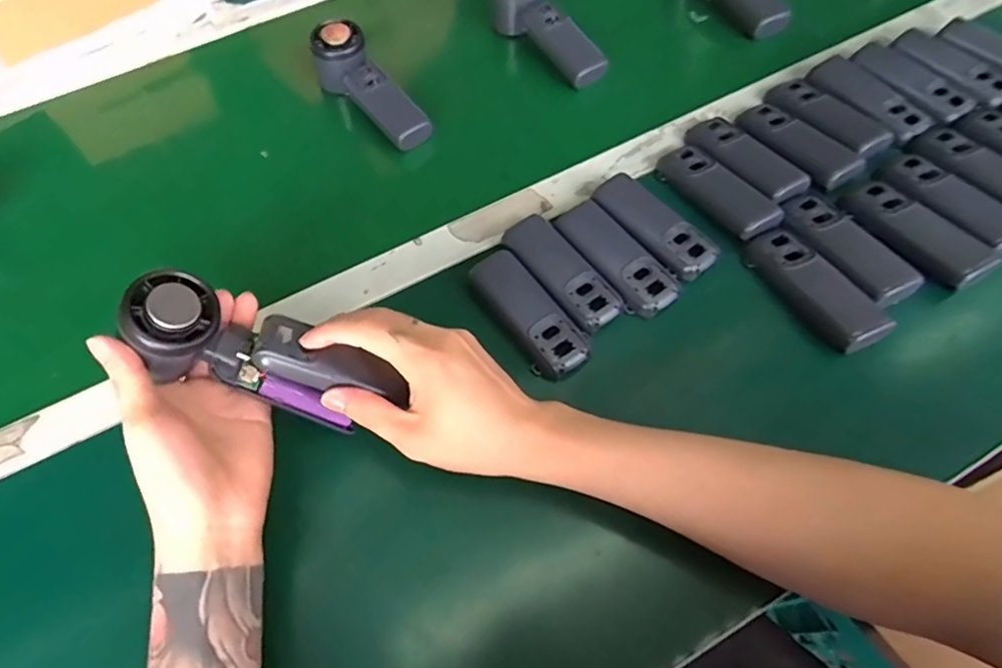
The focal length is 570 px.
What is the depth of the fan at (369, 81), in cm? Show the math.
Edges: (316, 25), (410, 149)
Physical size ~ 15.6 cm
Apparent size = sqrt((410 - 316)**2 + (149 - 25)**2) = 156 px
Depth = focal length * physical size / apparent size = 570 * 15.6 / 156 = 57.0 cm
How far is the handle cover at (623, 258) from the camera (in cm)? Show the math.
Edges: (568, 210), (665, 308)
Physical size ~ 10.9 cm
Apparent size = sqrt((665 - 568)**2 + (308 - 210)**2) = 138 px
Depth = focal length * physical size / apparent size = 570 * 10.9 / 138 = 45.0 cm
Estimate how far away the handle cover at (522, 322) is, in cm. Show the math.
Edges: (482, 260), (574, 370)
Physical size ~ 10.9 cm
Apparent size = sqrt((574 - 482)**2 + (370 - 260)**2) = 143 px
Depth = focal length * physical size / apparent size = 570 * 10.9 / 143 = 43.4 cm
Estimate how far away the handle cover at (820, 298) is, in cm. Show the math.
Edges: (752, 238), (874, 343)
Physical size ~ 11.8 cm
Apparent size = sqrt((874 - 752)**2 + (343 - 238)**2) = 161 px
Depth = focal length * physical size / apparent size = 570 * 11.8 / 161 = 41.8 cm
